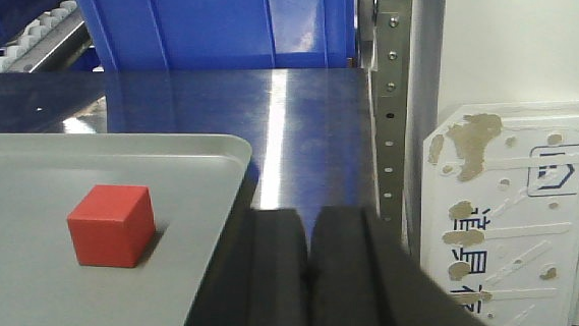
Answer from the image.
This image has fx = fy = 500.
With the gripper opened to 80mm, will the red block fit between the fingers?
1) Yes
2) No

1

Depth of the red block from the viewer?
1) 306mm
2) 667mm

1

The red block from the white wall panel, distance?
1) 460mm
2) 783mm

2

